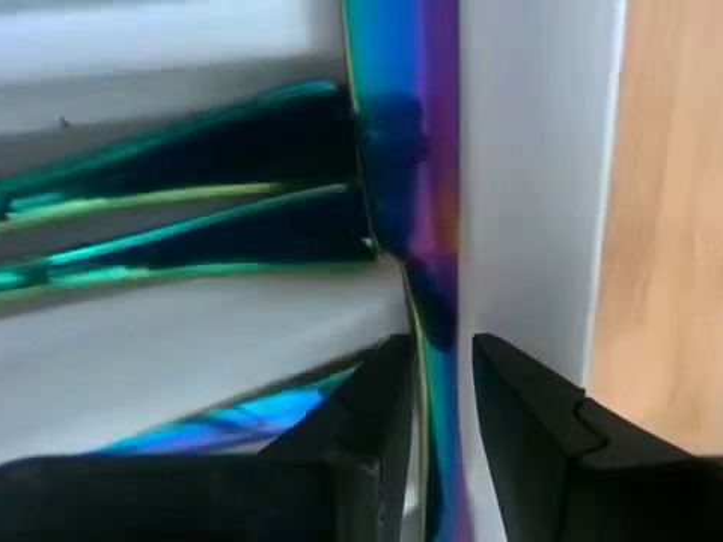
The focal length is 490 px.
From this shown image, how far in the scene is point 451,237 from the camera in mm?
113

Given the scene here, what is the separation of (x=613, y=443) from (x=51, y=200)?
0.10 m

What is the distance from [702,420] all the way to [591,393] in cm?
6.4

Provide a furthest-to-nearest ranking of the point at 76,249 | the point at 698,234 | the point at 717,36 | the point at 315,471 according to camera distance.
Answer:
the point at 698,234
the point at 717,36
the point at 76,249
the point at 315,471

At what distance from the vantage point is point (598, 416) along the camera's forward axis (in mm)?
65

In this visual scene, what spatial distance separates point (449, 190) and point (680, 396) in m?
0.13

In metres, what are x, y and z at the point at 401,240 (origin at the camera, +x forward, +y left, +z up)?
(0.113, -0.009, 0.007)

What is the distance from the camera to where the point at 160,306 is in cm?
9.6

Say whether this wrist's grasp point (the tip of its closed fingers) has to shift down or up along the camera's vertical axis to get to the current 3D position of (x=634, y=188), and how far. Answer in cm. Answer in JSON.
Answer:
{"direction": "up", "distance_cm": 4.3}

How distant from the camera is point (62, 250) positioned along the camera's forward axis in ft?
0.31

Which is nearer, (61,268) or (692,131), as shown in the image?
(61,268)

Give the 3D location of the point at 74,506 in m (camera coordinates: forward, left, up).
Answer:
(0.037, 0.021, -0.017)

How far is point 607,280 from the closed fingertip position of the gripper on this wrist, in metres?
0.06

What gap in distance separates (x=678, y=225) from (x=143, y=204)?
0.462 ft

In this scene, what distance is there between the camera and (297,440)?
62mm

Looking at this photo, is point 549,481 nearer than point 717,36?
Yes

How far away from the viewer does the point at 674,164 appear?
12.8 centimetres

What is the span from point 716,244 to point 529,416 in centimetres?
11.7

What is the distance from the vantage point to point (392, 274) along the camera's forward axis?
11.3 cm

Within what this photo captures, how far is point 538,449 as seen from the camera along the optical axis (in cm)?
6.8

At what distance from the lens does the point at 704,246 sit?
142 mm

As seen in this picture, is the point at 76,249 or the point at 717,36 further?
the point at 717,36

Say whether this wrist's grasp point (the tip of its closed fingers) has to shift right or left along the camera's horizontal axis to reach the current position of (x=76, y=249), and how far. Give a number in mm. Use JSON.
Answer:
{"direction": "left", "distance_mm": 72}

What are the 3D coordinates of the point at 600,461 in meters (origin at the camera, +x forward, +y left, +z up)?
(0.054, -0.028, -0.022)

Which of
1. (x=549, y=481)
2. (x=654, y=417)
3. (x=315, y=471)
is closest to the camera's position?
(x=315, y=471)

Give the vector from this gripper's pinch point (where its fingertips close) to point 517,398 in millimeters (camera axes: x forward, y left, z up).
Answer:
(-32, -5, 0)

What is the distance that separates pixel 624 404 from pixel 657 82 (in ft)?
0.35
